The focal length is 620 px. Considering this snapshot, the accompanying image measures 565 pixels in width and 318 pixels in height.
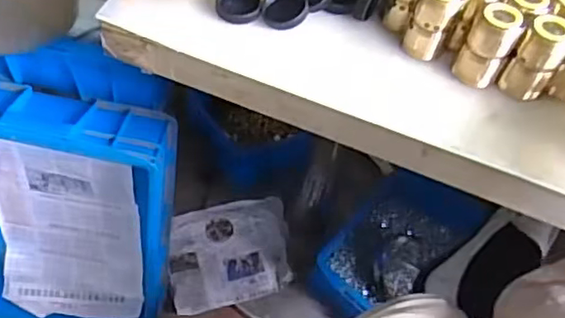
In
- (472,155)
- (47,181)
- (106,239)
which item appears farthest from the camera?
(106,239)

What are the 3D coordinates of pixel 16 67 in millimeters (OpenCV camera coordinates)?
(-394, -136, 872)

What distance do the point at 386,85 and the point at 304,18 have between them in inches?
4.00

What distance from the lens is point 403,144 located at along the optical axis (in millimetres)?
585

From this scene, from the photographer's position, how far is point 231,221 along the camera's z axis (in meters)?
1.322

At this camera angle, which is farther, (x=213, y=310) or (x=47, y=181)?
(x=213, y=310)

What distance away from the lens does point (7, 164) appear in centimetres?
99.1

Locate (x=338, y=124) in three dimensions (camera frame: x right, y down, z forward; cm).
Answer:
(5.2, -3.3, 60.1)

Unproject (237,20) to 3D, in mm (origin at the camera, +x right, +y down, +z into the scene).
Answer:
(-45, -140, 617)

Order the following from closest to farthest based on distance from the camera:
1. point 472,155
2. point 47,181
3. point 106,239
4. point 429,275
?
point 472,155, point 429,275, point 47,181, point 106,239

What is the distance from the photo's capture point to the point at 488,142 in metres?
0.571

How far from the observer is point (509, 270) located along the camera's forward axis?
780mm

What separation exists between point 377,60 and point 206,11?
0.176m

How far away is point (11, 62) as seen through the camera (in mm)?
865

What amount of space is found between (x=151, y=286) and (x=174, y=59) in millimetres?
561

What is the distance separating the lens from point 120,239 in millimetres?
1113

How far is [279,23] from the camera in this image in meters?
0.611

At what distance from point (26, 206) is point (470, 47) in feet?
2.691

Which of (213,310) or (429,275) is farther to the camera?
(213,310)

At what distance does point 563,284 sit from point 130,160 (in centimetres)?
51.5

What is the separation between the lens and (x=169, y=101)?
0.893 metres

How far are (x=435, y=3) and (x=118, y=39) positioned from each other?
12.01 inches

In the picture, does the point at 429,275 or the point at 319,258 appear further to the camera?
the point at 319,258
